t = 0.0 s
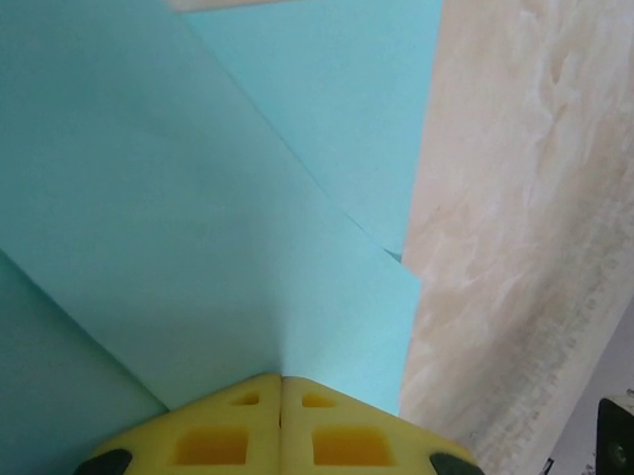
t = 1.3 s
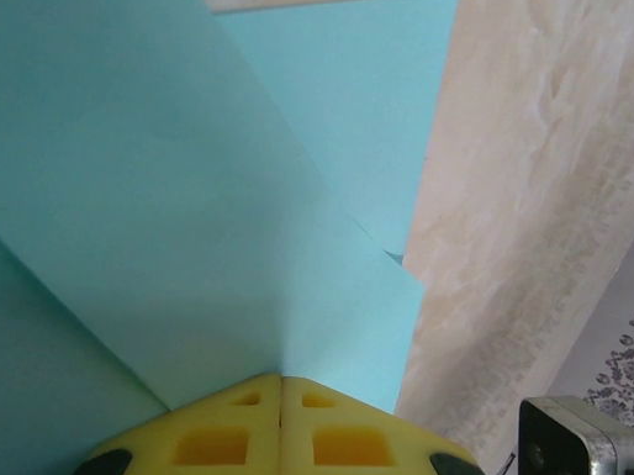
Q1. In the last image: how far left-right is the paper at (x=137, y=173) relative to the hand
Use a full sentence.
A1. The horizontal offset in the image from the tool tip to the paper at (x=137, y=173) is 0.016 meters left.

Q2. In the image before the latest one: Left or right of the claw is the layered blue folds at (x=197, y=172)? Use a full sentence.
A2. Compared with the jaws, the layered blue folds at (x=197, y=172) is off to the left.

